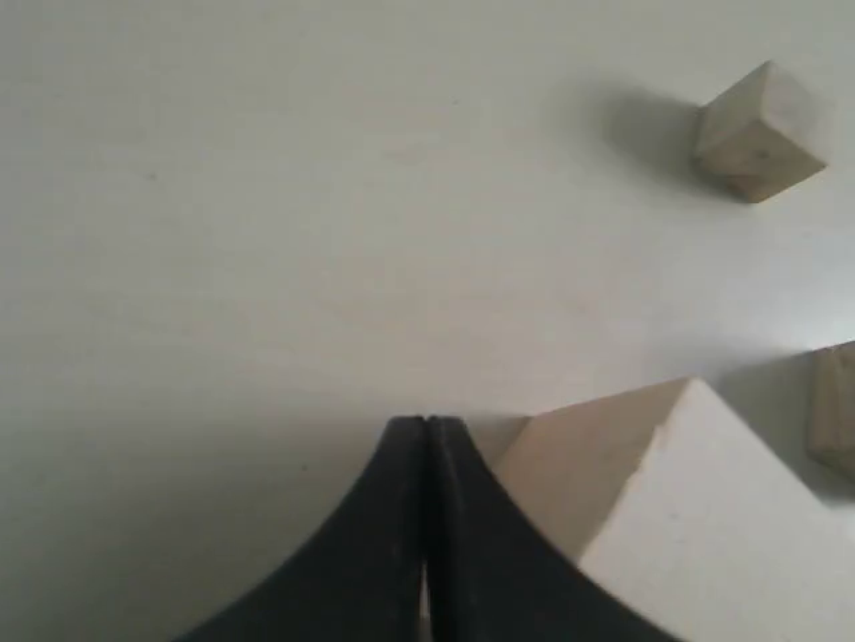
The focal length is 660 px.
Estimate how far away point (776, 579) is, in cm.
14.7
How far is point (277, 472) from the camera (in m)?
0.20
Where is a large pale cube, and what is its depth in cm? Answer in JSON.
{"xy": [695, 522], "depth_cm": 14.4}
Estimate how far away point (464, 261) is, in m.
0.24
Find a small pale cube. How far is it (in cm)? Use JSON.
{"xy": [758, 133], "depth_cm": 27.6}
